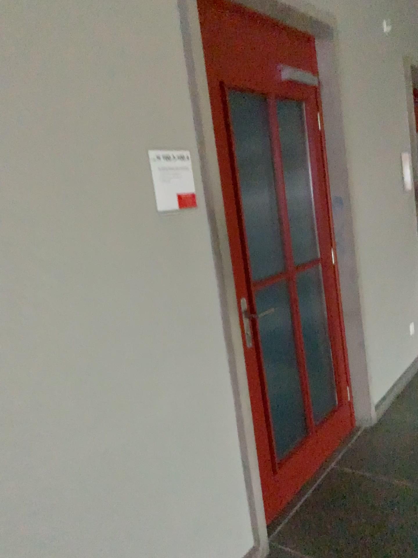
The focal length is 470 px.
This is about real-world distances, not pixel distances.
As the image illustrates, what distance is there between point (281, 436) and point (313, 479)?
292 mm

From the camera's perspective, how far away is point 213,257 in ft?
5.94

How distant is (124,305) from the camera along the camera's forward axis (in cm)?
147

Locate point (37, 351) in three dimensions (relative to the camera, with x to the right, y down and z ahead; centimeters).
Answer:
(-45, 21, 123)

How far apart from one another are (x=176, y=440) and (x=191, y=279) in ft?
1.88

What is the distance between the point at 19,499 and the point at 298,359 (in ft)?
5.76

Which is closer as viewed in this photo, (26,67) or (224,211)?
(26,67)

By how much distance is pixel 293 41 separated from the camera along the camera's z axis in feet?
8.26

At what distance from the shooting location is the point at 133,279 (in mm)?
1500

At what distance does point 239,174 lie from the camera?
6.68 ft

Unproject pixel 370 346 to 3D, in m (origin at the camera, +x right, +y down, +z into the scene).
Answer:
(1.10, 0.50, 3.17)

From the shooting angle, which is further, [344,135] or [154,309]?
[344,135]

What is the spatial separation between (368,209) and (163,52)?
2.05m

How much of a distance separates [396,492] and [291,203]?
1.52 m

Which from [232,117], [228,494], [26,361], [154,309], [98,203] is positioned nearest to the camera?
[26,361]

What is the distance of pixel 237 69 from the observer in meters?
2.08

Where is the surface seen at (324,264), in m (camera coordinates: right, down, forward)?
(0.69, -0.05, 2.76)

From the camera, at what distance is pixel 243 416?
6.22 ft

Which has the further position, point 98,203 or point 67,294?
point 98,203

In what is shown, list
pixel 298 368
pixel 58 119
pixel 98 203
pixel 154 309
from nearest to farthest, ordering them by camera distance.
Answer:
pixel 58 119 → pixel 98 203 → pixel 154 309 → pixel 298 368

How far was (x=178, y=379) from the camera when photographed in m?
1.66

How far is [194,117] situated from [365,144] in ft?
6.04

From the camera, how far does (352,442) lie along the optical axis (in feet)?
9.10
